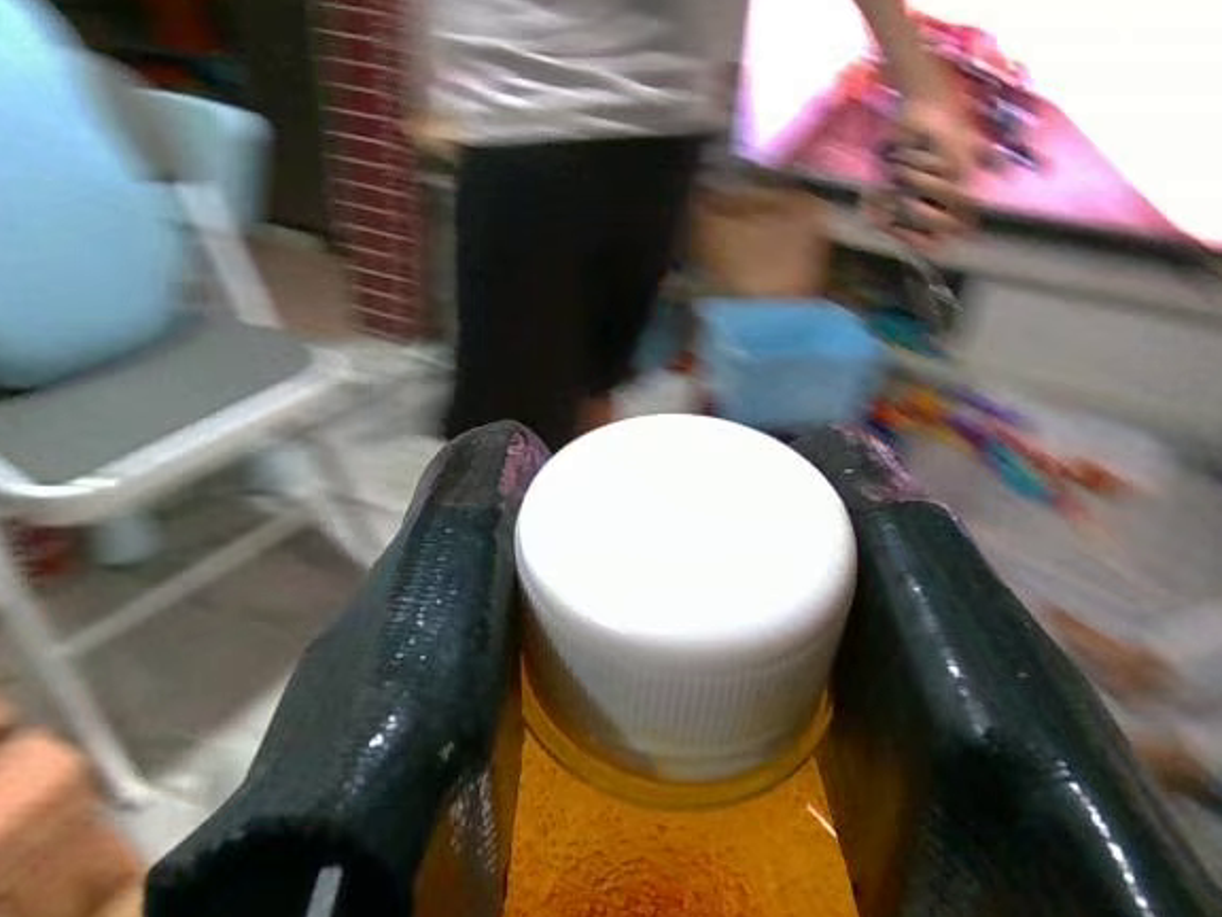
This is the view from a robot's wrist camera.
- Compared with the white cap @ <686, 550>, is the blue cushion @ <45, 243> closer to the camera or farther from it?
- Farther
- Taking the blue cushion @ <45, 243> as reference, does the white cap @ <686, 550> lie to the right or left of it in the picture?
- Right
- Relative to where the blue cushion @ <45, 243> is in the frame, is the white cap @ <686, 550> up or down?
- Down
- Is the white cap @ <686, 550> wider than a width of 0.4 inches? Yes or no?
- Yes
